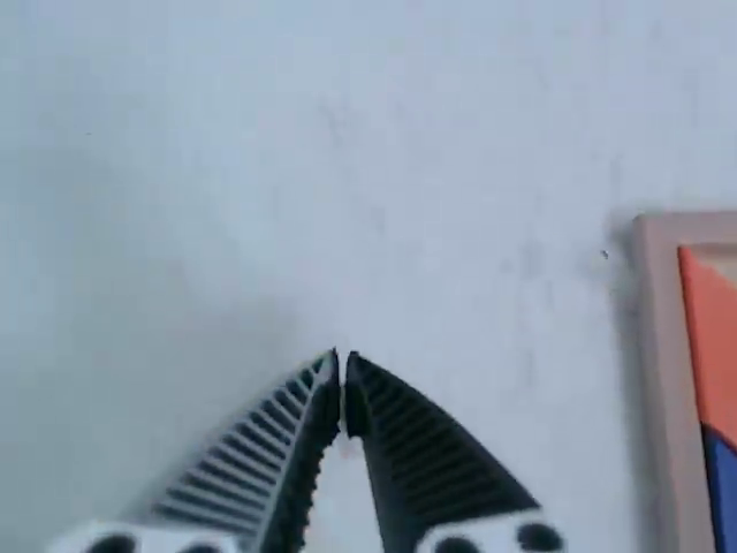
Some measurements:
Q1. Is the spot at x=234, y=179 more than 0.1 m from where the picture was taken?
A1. yes

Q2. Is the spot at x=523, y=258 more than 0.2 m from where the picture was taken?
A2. no

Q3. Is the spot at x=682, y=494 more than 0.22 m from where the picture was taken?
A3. no

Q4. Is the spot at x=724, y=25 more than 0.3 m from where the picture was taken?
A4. no

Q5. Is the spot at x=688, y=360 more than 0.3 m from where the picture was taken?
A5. no

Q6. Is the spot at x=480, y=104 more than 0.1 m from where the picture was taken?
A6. yes

